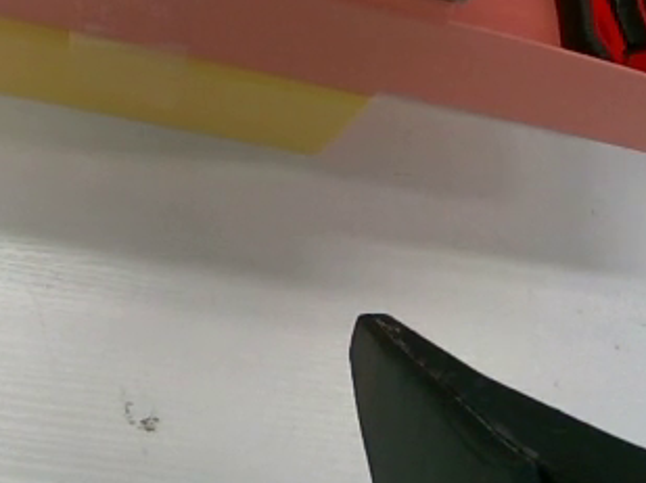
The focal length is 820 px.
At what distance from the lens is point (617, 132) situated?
0.350 meters

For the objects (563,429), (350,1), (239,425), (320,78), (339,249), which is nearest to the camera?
(563,429)

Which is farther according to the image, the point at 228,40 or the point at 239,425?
the point at 239,425

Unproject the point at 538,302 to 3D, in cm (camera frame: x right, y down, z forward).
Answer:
(10.1, 2.9, 41.5)

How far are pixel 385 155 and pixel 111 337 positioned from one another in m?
0.159

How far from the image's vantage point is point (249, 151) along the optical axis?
384 millimetres

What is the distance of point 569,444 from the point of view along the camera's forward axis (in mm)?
90

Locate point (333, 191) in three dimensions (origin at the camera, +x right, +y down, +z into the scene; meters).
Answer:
(0.004, -0.024, 0.393)

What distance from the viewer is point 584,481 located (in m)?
0.076

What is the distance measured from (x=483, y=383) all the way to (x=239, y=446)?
0.840 ft

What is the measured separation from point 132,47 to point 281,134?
0.303 feet

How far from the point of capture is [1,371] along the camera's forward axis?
0.325 meters

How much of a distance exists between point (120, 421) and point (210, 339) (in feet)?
0.172

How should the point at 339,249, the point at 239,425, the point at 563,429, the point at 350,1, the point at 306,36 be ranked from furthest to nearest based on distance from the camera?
1. the point at 339,249
2. the point at 239,425
3. the point at 306,36
4. the point at 350,1
5. the point at 563,429

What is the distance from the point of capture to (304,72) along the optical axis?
0.306m

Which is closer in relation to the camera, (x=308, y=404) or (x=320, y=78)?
(x=320, y=78)

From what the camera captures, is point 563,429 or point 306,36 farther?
point 306,36

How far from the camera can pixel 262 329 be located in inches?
14.43

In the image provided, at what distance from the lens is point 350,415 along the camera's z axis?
371 mm

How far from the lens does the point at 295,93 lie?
325 mm

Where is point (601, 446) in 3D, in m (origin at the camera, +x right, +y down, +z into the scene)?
(0.029, 0.021, 0.091)

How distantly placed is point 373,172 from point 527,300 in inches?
3.79

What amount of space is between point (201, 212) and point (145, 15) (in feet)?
0.384
